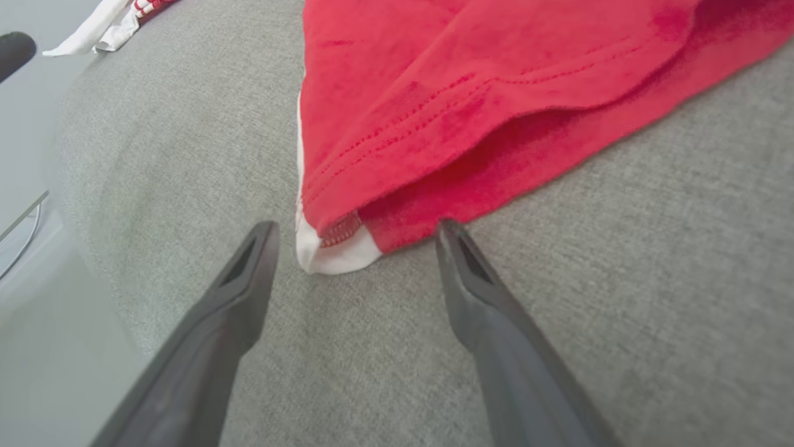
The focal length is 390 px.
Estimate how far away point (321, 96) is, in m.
0.14
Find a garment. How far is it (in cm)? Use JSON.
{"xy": [521, 23], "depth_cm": 11.8}
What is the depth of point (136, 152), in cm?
23.4
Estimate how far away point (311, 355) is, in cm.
11.4
